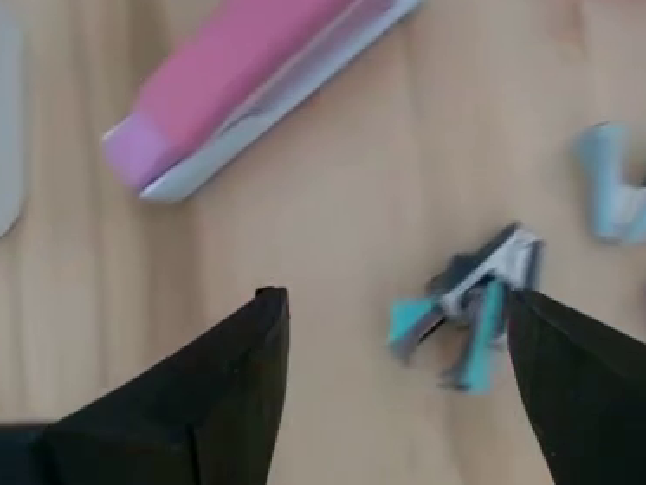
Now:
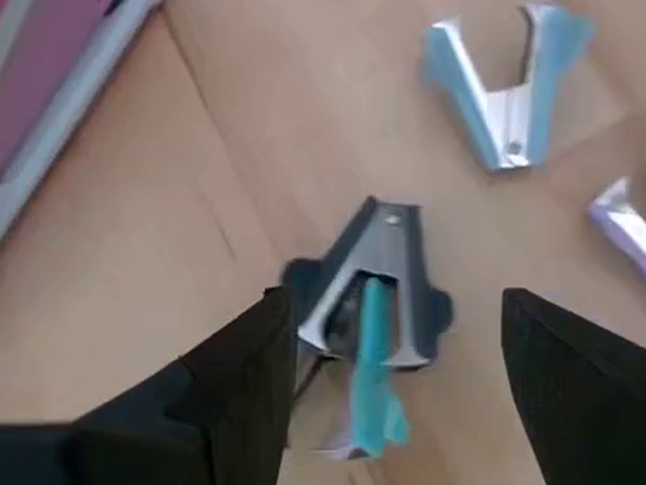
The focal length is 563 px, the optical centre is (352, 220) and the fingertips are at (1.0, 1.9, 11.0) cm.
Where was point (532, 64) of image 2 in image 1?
out of view
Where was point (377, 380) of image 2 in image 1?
[485, 348]
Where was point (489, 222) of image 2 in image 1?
[581, 271]
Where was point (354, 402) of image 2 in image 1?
[471, 357]
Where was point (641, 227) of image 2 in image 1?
out of view
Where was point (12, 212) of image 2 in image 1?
[254, 137]
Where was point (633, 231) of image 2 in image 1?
out of view
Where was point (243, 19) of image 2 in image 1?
[462, 53]
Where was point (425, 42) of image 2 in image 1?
[587, 131]
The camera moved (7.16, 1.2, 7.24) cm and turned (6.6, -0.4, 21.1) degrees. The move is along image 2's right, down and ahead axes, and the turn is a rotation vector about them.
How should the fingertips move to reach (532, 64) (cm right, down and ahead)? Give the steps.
Same point in image 1: out of view, so can't triangulate
Depth by eye ≈ 18.4 cm
Right of the camera = (x - centre x) * depth / focal length = (532 - 352) * 18.4 / 563 = 5.9 cm
Down from the camera = (y - centre y) * depth / focal length = (64 - 220) * 18.4 / 563 = -5.1 cm
From the fingertips = (right, down, depth) - fingertips = (5.9, -5.1, 18.4) - (1.0, 1.9, 11.0) = (4.9, -7.0, 7.4) cm
Would closing now pinch that exact spot? no
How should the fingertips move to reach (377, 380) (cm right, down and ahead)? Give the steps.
Same point in image 1: (485, 348)
Lens distortion: small
Corrected for the turn = (485, 348) rotated by (-6.6, 0.4, -21.1) degrees = (543, 357)
Disparity in x = 543 - 377 = 166 px
Pixels from centre = 543 - 352 = 191 px
Depth = (focal length * move right - pixels from centre * move ahead) / disparity = (563 * 7.16 - 191 * 7.24) / 166 = (4031.08 - 1382.84) / 166 = 2648.24 / 166 = 16.0 cm
Right of the camera = (x - centre x) * depth / focal length = (377 - 352) * 16.0 / 563 = 0.7 cm
Down from the camera = (y - centre y) * depth / focal length = (380 - 220) * 16.0 / 563 = 4.5 cm
From the fingertips = (right, down, depth) - fingertips = (0.7, 4.5, 16.0) - (1.0, 1.9, 11.0) = (-0.3, 2.6, 5.0) cm
Would closing now pinch that exact spot? no
